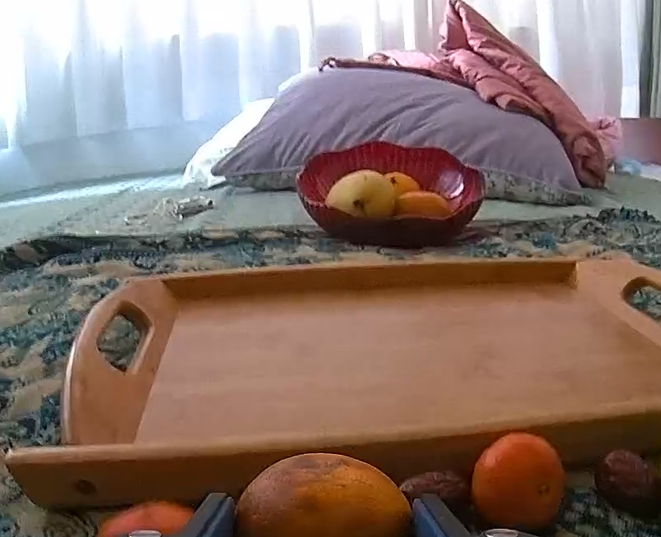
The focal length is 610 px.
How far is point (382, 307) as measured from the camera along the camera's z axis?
41.4 centimetres

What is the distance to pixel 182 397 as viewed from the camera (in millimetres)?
293

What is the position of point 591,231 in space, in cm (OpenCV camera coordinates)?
(32.5, -5.4, 71.9)

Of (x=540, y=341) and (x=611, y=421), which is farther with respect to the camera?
(x=540, y=341)

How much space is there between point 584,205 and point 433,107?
0.33 m

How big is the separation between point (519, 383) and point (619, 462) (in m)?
0.10

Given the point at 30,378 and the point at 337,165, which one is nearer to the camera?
the point at 30,378

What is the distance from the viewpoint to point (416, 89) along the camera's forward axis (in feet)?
3.83

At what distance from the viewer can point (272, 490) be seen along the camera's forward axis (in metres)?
0.14

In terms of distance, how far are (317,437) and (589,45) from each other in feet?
6.25

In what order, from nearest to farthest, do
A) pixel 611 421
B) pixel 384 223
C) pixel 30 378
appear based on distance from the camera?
pixel 611 421, pixel 30 378, pixel 384 223

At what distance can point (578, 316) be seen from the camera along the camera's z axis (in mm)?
394

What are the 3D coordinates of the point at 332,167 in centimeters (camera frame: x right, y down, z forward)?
(0.3, -12.8, 77.2)

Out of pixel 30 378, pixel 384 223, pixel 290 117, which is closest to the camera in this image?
pixel 30 378

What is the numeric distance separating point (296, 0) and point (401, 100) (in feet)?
2.45

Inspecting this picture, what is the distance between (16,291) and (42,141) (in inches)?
54.88

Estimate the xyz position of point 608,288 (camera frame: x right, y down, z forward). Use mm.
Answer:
(204, 10, 418)

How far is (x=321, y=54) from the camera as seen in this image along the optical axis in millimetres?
1720

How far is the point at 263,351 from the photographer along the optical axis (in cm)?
34.8

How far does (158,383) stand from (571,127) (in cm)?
106.0

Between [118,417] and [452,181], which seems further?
[452,181]

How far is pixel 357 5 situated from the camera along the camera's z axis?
5.525ft

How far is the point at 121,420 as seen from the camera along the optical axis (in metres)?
0.26
